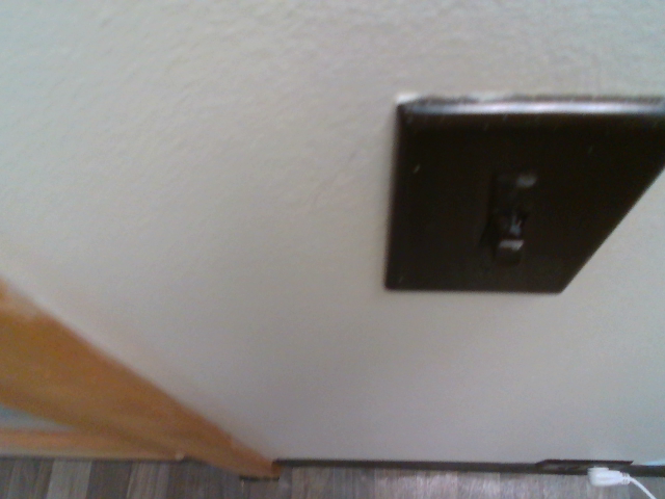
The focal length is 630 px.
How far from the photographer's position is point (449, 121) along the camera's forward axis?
0.179 meters

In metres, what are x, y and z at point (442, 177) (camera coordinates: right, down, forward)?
(0.034, -0.021, 0.201)

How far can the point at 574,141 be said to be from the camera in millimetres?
185

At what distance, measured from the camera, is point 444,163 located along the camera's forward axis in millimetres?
195

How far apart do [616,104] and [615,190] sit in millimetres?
39

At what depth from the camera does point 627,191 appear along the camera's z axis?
0.207m

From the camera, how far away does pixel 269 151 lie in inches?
8.10

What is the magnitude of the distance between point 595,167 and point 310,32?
9.8 cm

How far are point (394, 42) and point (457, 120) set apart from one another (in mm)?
30

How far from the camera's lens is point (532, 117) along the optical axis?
0.583 feet

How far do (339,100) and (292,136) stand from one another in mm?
23

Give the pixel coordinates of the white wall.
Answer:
(209, 156)

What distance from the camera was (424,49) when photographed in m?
0.165

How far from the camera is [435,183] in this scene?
0.204 metres

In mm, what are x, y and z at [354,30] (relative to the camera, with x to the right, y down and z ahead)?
(5, -54, 161)
